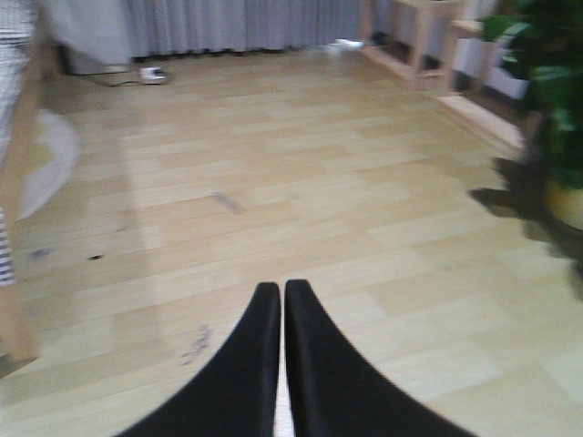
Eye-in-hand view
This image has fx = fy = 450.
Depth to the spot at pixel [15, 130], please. approximately 4.5 ft
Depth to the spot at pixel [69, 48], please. approximately 8.8 ft
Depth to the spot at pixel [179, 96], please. approximately 8.4 ft
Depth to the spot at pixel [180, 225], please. approximately 5.3 ft
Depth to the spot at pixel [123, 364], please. approximately 3.7 ft
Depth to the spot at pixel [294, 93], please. approximately 8.8 ft
